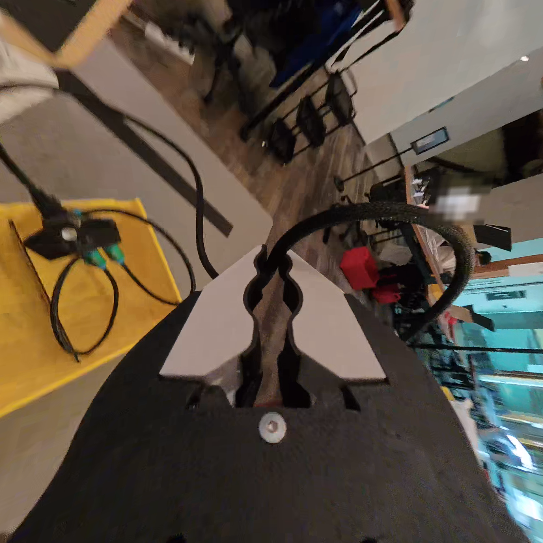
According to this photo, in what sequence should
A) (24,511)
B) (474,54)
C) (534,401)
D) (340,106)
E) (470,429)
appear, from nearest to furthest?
(24,511) < (470,429) < (340,106) < (474,54) < (534,401)

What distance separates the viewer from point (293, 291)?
10.0cm

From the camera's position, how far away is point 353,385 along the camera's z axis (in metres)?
0.062

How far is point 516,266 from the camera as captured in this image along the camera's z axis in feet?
10.312

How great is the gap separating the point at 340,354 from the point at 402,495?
0.033 meters

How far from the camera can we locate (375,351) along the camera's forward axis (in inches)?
2.81

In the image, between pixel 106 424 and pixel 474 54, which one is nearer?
pixel 106 424

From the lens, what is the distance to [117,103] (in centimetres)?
47.3

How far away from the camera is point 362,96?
3.656m

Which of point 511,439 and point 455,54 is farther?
point 455,54

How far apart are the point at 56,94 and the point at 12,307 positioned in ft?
1.214

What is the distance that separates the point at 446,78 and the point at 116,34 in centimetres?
419.4

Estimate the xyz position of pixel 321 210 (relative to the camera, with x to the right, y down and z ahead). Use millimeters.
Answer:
(566, -690, 2569)

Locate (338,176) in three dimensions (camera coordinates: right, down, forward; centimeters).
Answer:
(89.2, -127.8, 305.0)

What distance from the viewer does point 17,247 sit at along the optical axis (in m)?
0.325

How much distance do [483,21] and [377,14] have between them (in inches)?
116.49

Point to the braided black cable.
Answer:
[382, 210]

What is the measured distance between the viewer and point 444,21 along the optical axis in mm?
2853
